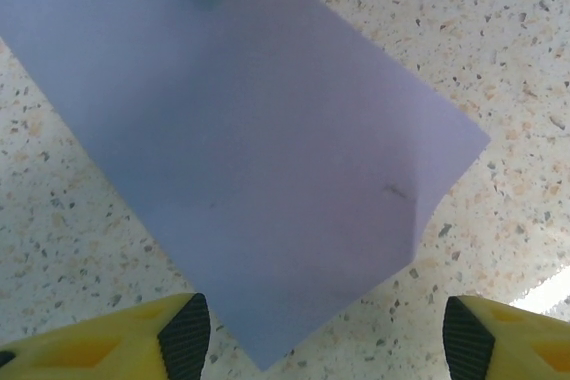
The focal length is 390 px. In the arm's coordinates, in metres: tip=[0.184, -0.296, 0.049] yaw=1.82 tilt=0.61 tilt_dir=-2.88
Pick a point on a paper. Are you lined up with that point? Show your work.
Paper: at (287, 162)
Going straight down, the gripper lands at: (327, 289)
Gap right in the image ≈ -0.014 m
Gap up in the image ≈ 0.043 m
Image right, in the arm's axes = (cos(yaw), sin(yaw)) = (cos(1.82), sin(1.82)) = (-0.247, 0.969)
Image up, in the arm's axes = (-sin(yaw), cos(yaw)) = (-0.969, -0.247)
Move = gap right × image right + gap up × image up = -0.014 × (-0.247, 0.969) + 0.043 × (-0.969, -0.247) = (-0.038, -0.024) m
Target = tip + move = (0.184, -0.296) + (-0.038, -0.024) = (0.146, -0.320) m
Distance to move = √((-0.038)² + (-0.024)²) = 0.045 m
Lined up (within 0.02 m)? 0.045 ≥ 0.02, so no
